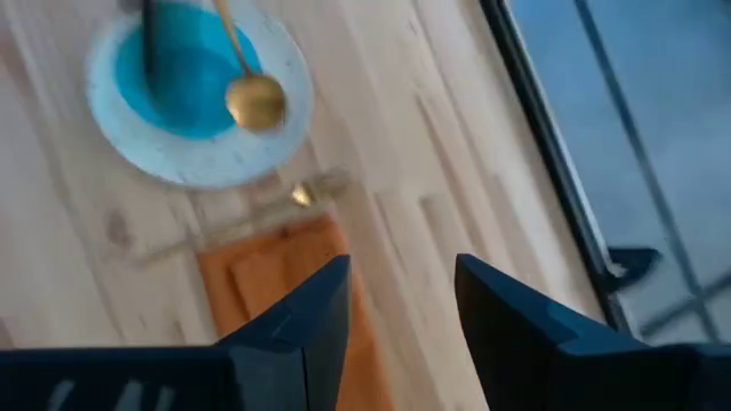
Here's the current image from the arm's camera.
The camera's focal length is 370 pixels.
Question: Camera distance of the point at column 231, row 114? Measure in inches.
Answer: Around 15.1 in.

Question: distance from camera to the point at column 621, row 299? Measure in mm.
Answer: It's about 482 mm away.

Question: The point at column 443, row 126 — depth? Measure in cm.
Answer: Approximately 45.5 cm.

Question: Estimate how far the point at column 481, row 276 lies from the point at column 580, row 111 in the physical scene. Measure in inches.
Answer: It's about 80.7 in.

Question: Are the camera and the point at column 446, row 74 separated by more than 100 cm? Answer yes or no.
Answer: No.

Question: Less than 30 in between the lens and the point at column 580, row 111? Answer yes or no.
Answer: No.

